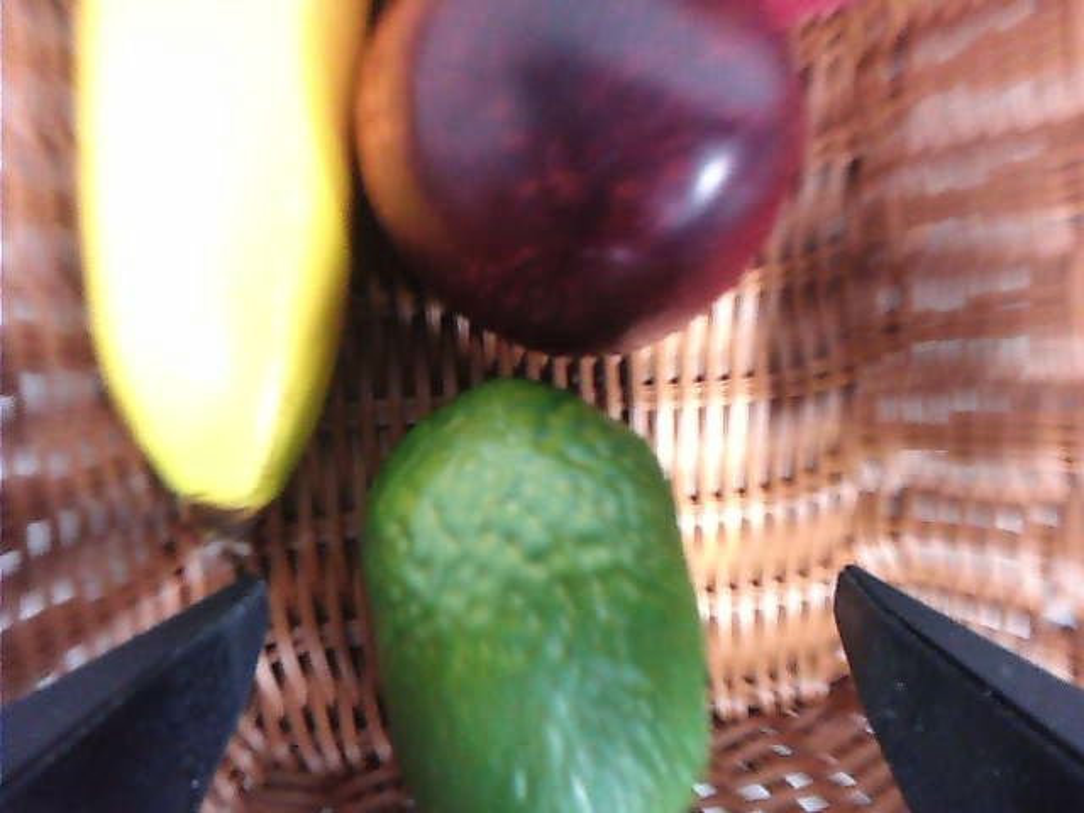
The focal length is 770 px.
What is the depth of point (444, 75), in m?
0.10
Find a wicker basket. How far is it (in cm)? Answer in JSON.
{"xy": [949, 337], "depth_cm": 14.1}
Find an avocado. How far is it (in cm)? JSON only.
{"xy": [532, 595], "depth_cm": 10.3}
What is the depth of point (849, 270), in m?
0.16
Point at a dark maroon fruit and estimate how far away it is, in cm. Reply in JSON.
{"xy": [578, 153], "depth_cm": 9.5}
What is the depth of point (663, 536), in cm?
11.8
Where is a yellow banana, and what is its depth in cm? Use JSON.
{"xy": [204, 237], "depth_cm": 11.1}
